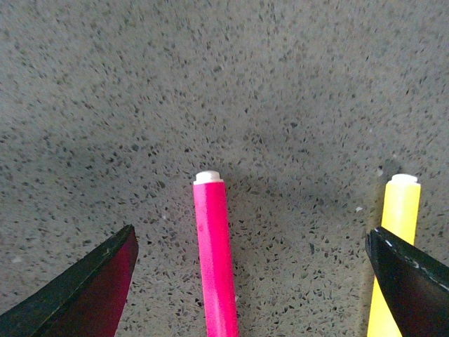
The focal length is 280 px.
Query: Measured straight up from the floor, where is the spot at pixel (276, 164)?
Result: 0.0 cm.
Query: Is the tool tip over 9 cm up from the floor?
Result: No.
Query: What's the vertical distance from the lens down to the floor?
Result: 13.8 cm.
